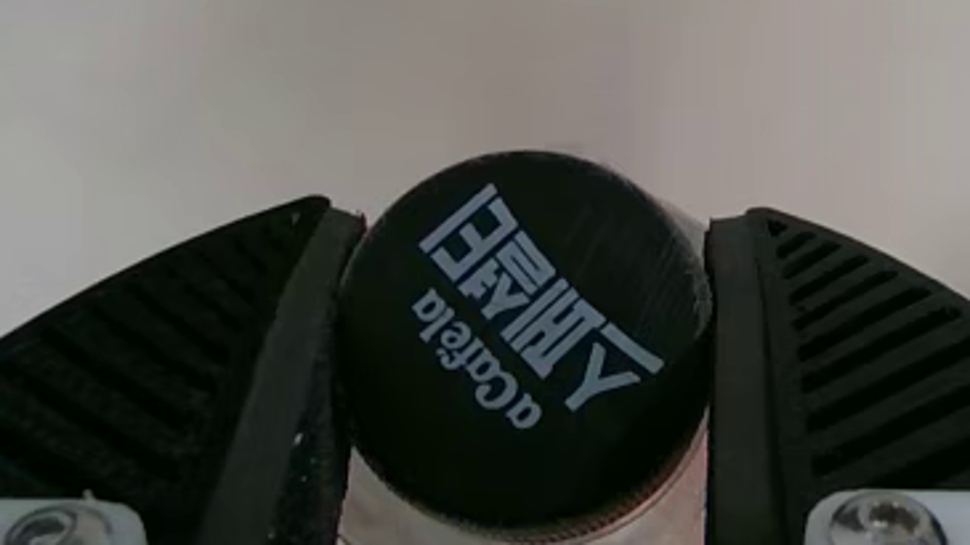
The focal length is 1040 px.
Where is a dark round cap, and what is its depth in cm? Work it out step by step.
Position in the image: (522, 312)
Endpoints: (524, 152), (524, 533)
Span in pixels = 533 − 152 = 381 px
Actual span ≈ 3.9 cm
Depth = focal length × actual span ÷ span in pixels = 1040 × 3.9 ÷ 381 = 10.6 cm
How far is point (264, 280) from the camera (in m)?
0.107
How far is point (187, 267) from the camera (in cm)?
10.8
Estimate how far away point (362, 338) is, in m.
0.109
